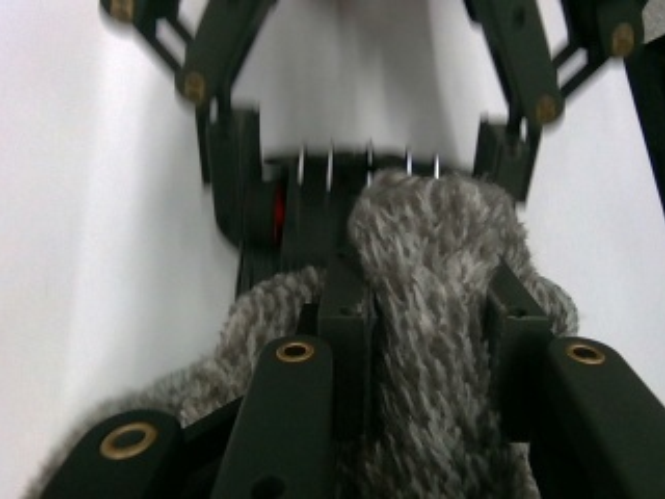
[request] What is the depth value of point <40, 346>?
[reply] Approximately 15 centimeters.
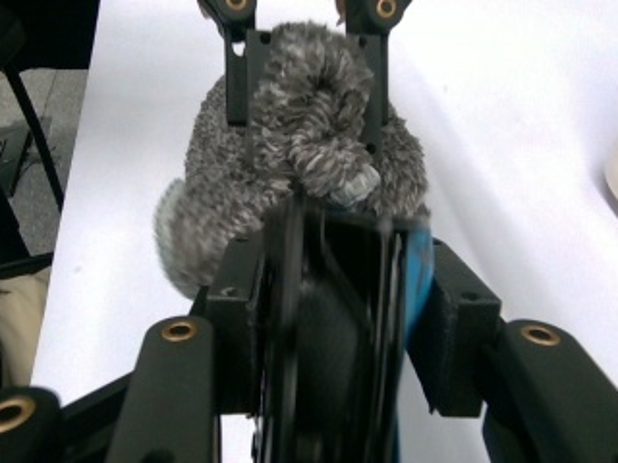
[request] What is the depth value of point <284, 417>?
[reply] Approximately 7 centimeters.
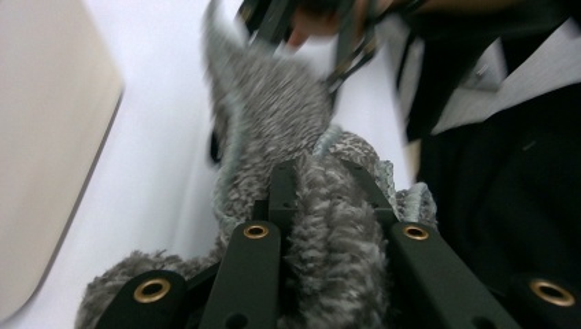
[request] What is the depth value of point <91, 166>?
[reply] Approximately 27 centimeters.
